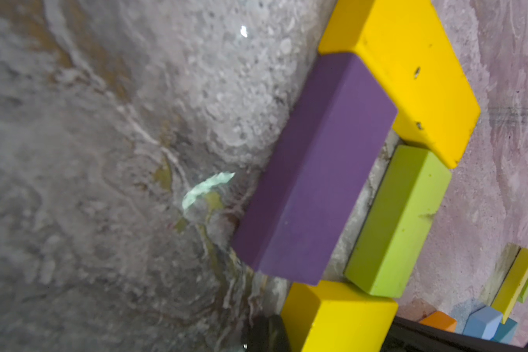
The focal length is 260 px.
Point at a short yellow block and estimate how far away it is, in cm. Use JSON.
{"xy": [338, 321], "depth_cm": 9.6}
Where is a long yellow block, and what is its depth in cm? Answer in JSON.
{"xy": [384, 22], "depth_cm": 7.1}
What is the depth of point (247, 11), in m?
0.065
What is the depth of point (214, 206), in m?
0.073
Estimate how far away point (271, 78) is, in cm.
7.3
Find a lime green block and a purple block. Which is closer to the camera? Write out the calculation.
Lime green block: pixel (415, 181), depth ≈ 10.6 cm
Purple block: pixel (343, 117), depth ≈ 7.2 cm
Compare the depths: 7.2 < 10.6
Answer: purple block
